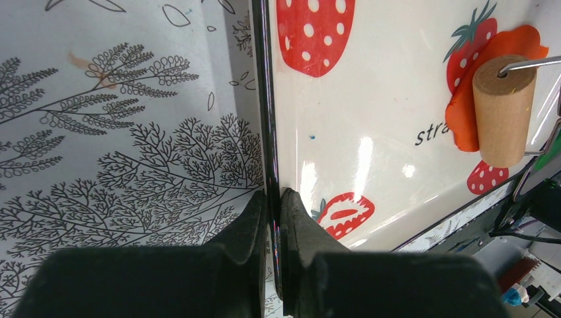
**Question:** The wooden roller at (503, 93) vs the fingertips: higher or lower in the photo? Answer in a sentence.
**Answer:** The wooden roller at (503, 93) is higher in the photo.

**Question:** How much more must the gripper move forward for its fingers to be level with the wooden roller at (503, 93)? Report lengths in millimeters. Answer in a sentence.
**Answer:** The along-axis distance from the fingertips to the wooden roller at (503, 93) works out to 61 millimeters.

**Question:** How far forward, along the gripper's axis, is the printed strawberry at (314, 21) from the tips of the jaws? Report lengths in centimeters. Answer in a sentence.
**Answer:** Ignoring sideways offset, the printed strawberry at (314, 21) is ahead of the fingertips along the approach axis by 3.7 centimeters.

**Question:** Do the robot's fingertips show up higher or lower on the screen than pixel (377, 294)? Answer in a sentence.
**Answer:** The robot's fingertips are higher in the camera image.

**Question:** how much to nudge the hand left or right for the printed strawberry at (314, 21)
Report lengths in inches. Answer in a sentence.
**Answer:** Laterally, the printed strawberry at (314, 21) lies away from the gripper tips by 0.6 inches to the right.

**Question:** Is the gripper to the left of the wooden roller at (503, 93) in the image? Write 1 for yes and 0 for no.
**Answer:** 1

